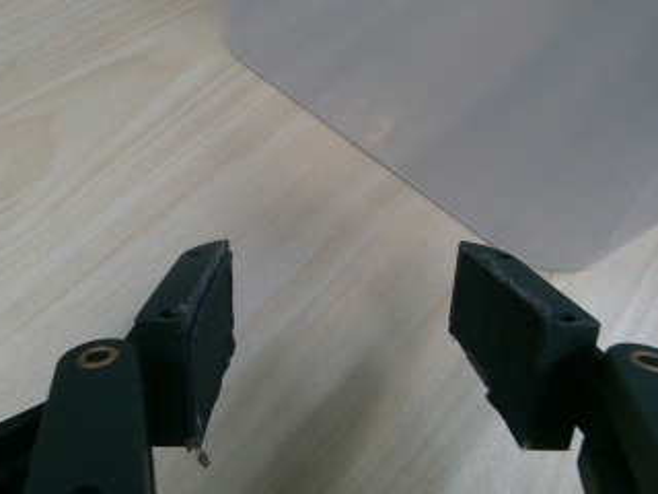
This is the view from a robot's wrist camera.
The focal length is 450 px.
**How much distance separates the camera from pixel 578,163 in centimetres? Round it.**
17

**Tell me the depth offset from pixel 348,441 to pixel 467,73. (Unit: centimetres) Round it.**
7

**Depth of pixel 303,79 from the viewer in centimetres? Round it.**
18

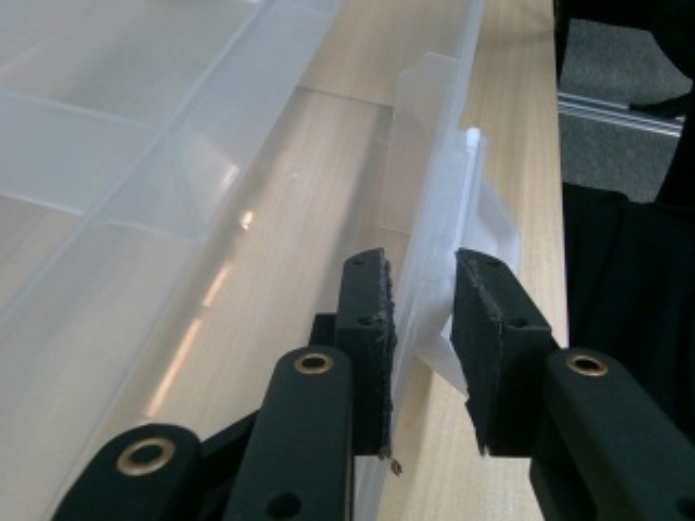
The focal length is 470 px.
**How much distance separates the camera from pixel 174,220 in centimetres? Round it.**
24

**Tell me the depth offset from pixel 498,476 to pixel 200,157. (Unit: centimetres) Round it.**
8

**Depth of pixel 53,61 from the viewer in centimetres? Round it.**
31

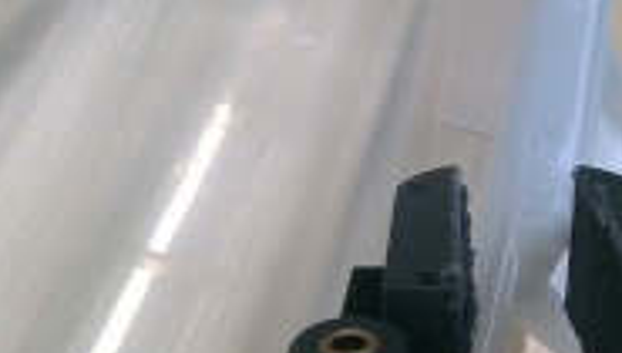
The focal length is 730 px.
**How much distance separates the camera from pixel 15,243 in centimetres? Round it.**
22

**Tell me the depth offset from pixel 566,189 to pixel 62,115. (Unit: centimetres) Round it.**
14

**Depth of pixel 284,243 from the viewer in centimetres? Round it.**
22

